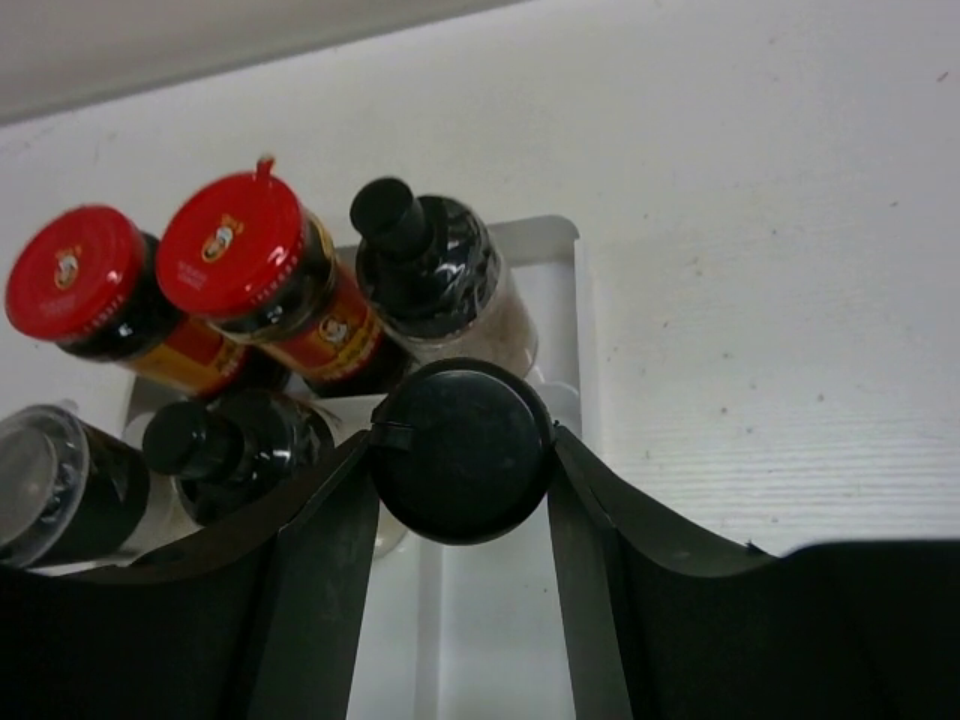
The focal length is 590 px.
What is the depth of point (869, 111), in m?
0.336
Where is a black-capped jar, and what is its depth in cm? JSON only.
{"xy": [461, 447], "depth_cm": 13.3}
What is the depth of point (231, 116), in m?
0.475
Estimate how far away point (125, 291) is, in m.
0.247
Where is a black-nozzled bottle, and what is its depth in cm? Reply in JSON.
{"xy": [413, 255], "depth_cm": 22.6}
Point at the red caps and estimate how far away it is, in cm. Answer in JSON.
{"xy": [80, 270], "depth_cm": 25.0}
